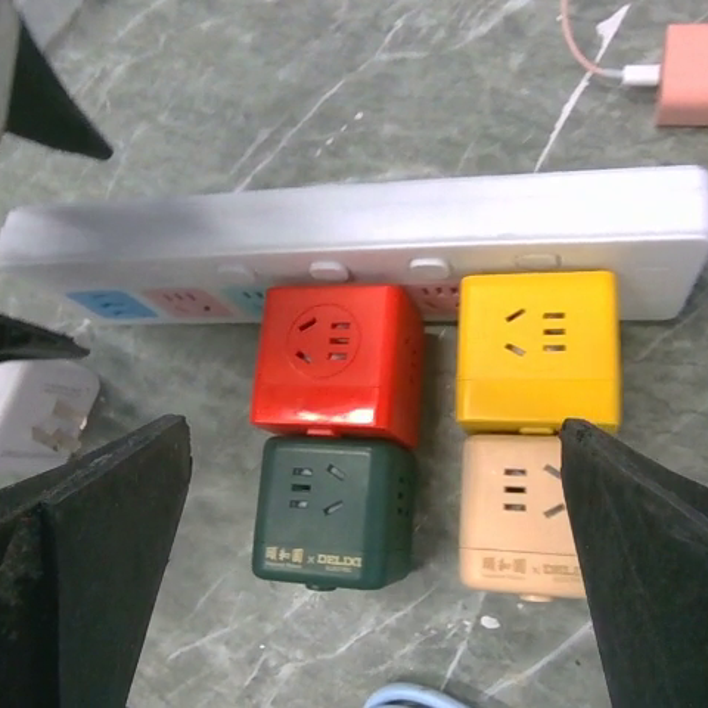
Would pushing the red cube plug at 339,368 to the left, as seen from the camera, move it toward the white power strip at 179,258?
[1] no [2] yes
2
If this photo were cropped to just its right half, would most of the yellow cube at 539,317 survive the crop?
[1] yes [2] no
1
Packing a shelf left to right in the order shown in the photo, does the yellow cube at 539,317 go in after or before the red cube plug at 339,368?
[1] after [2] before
1
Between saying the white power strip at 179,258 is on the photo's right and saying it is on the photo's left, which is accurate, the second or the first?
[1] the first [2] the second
2
